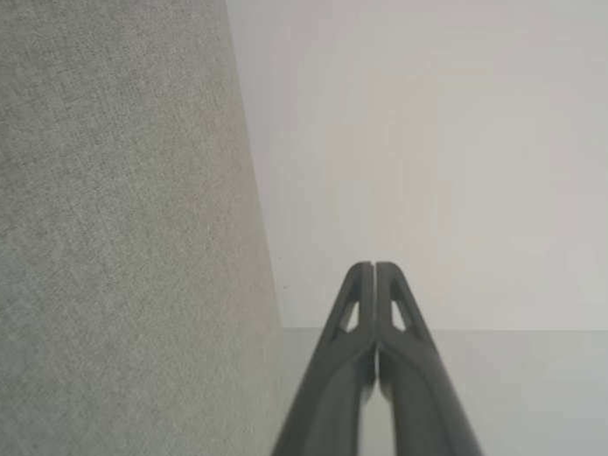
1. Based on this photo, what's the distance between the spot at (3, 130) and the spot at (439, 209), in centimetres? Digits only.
58.9
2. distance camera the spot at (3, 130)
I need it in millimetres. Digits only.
169
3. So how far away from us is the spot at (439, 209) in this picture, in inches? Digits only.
26.1
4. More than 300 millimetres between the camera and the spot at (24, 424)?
nope
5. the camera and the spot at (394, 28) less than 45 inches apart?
yep
